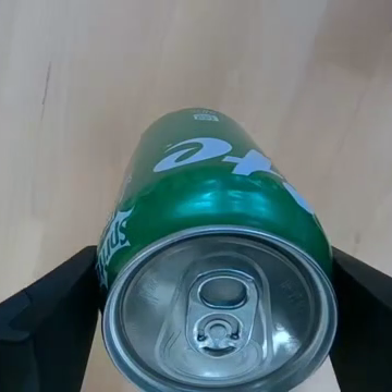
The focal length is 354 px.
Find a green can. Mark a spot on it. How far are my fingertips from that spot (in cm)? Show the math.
Where the fingertips would meet: pixel (193, 261), depth ~ 11.0 cm
Green can: pixel (214, 285), depth ~ 8.0 cm
Ahead = object depth - fingertip depth = 8.0 - 11.0 = -3.0 cm
Right of the fingertips ~ 0.2 cm
Down from the fingertips ~ 0.0 cm
Distance = sqrt(ahead**2 + right**2 + down**2) = sqrt((-3.0)**2 + 0.2**2 + 0.0**2) = 3.0 cm
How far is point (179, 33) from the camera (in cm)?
22.8
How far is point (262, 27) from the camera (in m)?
0.230
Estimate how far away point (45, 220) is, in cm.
25.7
